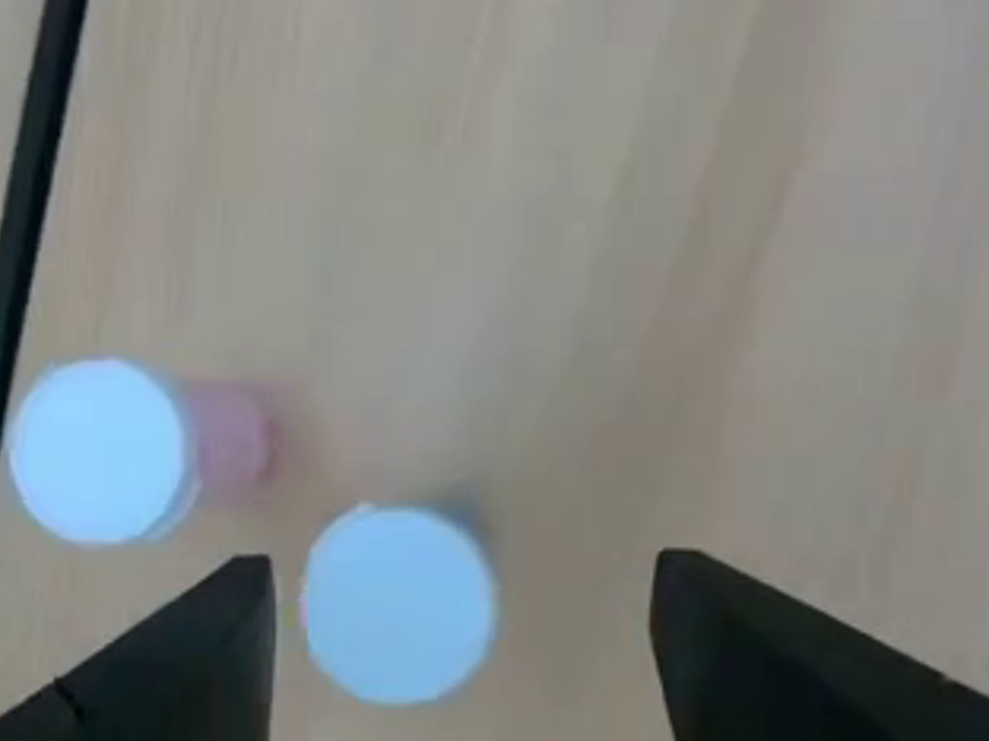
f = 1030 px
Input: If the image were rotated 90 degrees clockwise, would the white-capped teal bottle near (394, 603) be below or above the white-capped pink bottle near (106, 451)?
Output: Below
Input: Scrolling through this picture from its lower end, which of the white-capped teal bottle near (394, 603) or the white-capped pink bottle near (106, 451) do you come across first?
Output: The white-capped teal bottle
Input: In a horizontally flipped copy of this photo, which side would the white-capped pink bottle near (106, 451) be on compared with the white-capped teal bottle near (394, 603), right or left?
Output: Right
